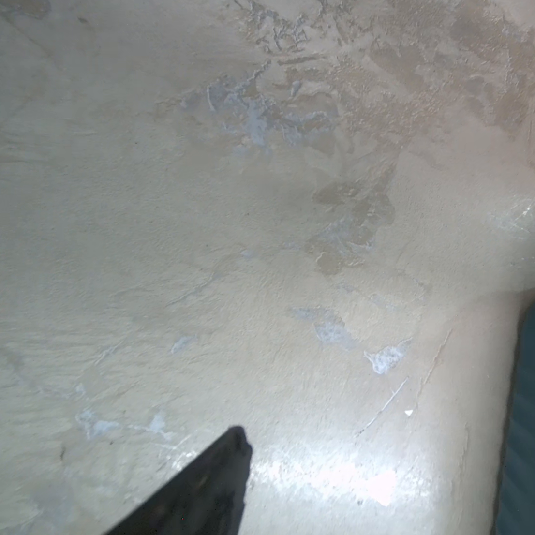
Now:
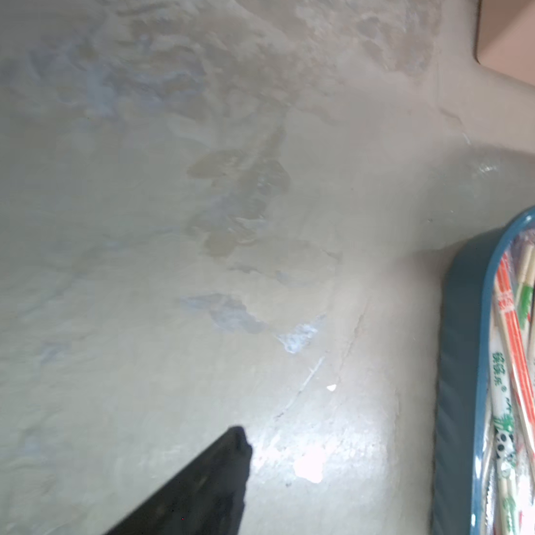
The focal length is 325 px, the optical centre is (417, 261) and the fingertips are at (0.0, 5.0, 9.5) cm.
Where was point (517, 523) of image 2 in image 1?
out of view
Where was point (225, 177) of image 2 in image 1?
[343, 205]
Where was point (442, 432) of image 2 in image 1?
[511, 475]
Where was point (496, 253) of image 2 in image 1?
out of view
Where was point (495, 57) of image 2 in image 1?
out of view
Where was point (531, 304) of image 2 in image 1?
out of view
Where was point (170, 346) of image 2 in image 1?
[278, 351]
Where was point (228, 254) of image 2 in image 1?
[336, 273]
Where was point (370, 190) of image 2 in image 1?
[462, 229]
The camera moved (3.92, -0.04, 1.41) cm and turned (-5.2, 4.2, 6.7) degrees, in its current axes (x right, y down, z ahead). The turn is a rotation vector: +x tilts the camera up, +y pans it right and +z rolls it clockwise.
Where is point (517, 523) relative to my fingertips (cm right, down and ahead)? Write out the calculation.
Same point in image 1: out of view, so can't triangulate
Depth by eye: about 20.1 cm
Right of the camera: about 6.3 cm
Down from the camera: about 15.2 cm
Offset = (right, down, depth) - fingertips = (6.3, 15.2, 20.1) - (0.0, 5.0, 9.5) = (6.3, 10.2, 10.6) cm
Would closing now pinch that exact spot? no
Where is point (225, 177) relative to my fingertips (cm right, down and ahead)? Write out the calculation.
Same point in image 1: (343, 205)
Lens distortion: small
With the camera's turn undone = (343, 205) rotated by (5.2, -4.2, -6.7) degrees = (308, 184)
Parallax in x = 308 - 225 = 83 px
Pixels from centre = 308 - 417 = -109 px
Depth = (focal length * move right - pixels from centre * move ahead) / parallax = (325 * 3.92 - (-109) * 1.41) / 83 = (1274 - (-153.69)) / 83 = 1427.69 / 83 = 17.2 cm
Right of the camera: about -10.2 cm
Down from the camera: about -4.1 cm
Offset = (right, down, depth) - fingertips = (-10.2, -4.1, 17.2) - (0.0, 5.0, 9.5) = (-10.2, -9.1, 7.7) cm
Would closing now pinch that exact spot? no
